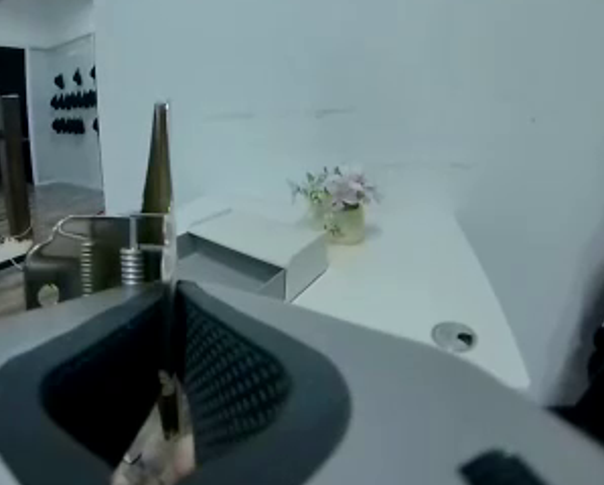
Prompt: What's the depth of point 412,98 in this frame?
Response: It's 32 inches away.

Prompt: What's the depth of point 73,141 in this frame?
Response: It's 139 inches away.

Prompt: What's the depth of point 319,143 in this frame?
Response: It's 36 inches away.

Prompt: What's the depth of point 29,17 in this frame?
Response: It's 96 inches away.

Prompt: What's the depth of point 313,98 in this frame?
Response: It's 34 inches away.

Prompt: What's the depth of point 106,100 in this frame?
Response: It's 41 inches away.

